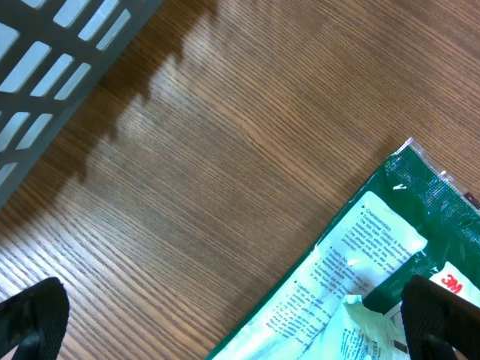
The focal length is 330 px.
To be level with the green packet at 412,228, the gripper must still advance 0.114 m.
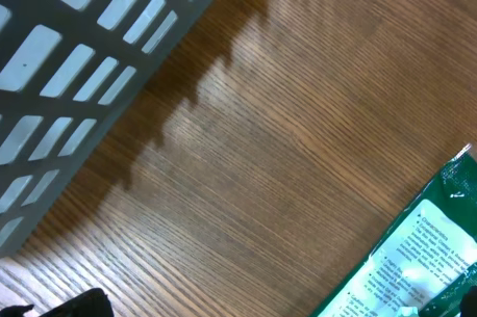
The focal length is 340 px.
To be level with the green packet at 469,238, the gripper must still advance 0.114 m.
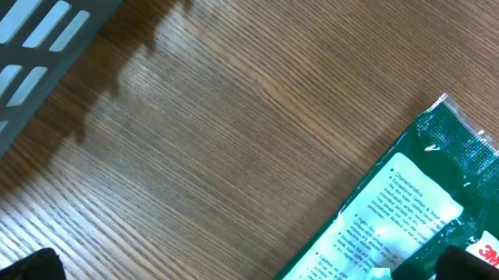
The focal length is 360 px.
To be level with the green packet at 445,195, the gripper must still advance 0.113 m.
